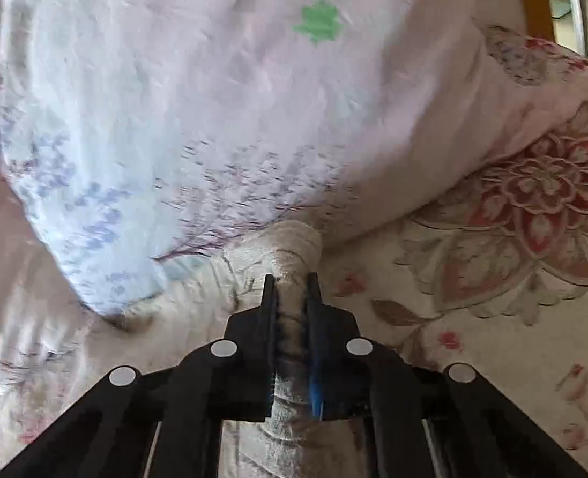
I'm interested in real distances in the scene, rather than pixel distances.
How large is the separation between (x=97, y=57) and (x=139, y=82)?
0.040 m

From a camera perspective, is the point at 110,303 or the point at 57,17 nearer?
the point at 57,17

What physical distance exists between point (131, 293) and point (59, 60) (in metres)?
0.183

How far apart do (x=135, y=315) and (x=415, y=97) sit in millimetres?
269

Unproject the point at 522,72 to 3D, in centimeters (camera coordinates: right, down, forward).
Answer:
(19.5, -13.3, 20.3)

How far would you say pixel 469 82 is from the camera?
0.537ft

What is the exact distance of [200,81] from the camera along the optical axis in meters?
0.151

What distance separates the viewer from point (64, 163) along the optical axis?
0.190 m

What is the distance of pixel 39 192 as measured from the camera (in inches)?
8.24

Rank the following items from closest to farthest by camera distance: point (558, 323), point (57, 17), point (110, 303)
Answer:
point (558, 323) < point (57, 17) < point (110, 303)

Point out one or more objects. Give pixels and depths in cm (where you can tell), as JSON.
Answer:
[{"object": "pillow", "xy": [196, 77], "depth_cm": 15.0}, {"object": "sweater", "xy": [292, 441]}]

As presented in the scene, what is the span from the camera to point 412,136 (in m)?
0.158

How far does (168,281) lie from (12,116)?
197mm

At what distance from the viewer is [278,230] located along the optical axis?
0.586 ft

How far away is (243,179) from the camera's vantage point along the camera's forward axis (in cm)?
17.3

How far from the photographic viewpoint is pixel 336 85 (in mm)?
146

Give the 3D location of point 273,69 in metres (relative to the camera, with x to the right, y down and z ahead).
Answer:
(-0.010, -0.082, 0.146)

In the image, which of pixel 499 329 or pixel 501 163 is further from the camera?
pixel 501 163
